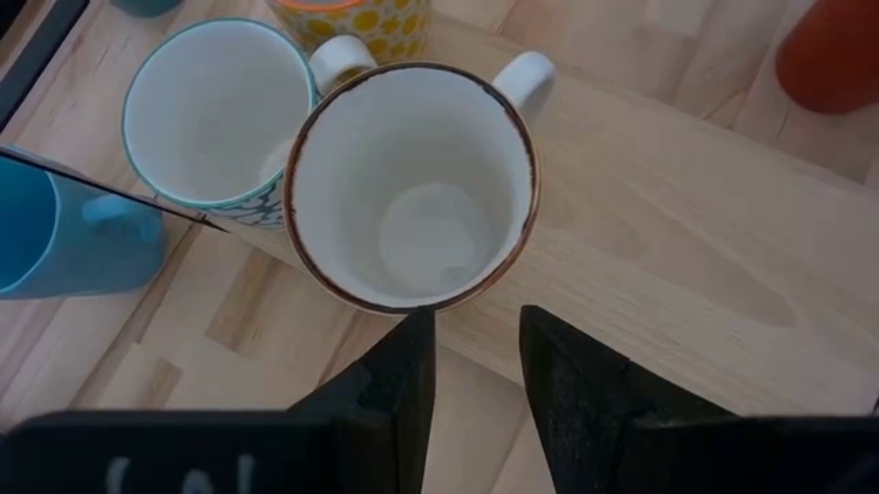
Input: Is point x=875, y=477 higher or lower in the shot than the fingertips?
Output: Lower.
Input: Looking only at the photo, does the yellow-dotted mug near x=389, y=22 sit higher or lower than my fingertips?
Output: Higher.
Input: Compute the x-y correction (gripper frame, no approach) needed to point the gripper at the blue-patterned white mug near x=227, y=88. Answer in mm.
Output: Left by 117 mm, up by 57 mm.
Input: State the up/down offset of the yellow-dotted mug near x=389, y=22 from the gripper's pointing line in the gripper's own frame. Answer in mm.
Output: Up by 85 mm.
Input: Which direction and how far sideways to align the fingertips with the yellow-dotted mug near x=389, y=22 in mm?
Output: Left by 35 mm.
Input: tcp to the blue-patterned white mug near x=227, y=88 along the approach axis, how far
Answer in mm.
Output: 135 mm.
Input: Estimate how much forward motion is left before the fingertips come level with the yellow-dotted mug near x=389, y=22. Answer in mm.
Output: 131 mm.
